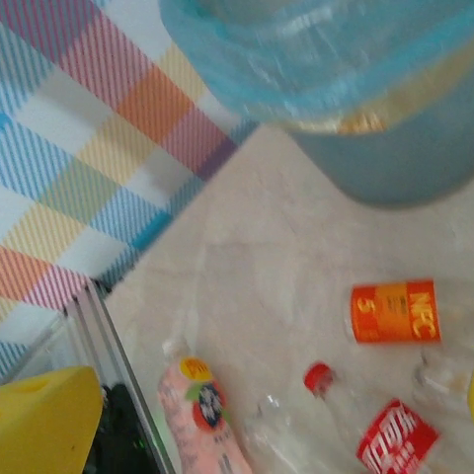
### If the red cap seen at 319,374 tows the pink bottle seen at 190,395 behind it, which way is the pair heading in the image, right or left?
Right

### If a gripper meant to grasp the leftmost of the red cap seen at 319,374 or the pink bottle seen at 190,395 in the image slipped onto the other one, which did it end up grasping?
The red cap

